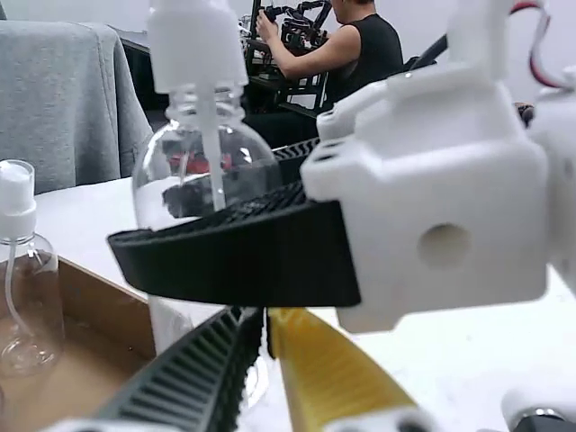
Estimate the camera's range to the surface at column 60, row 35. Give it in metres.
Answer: 0.443 metres
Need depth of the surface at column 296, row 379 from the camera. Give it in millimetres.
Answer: 101 millimetres
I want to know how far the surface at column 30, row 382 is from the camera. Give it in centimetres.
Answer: 27.7 centimetres
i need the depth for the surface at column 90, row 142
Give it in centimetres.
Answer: 52.3 centimetres
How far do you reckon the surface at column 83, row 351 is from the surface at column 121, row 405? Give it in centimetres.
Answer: 26.5 centimetres
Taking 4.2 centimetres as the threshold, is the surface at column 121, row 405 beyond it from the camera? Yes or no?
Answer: yes
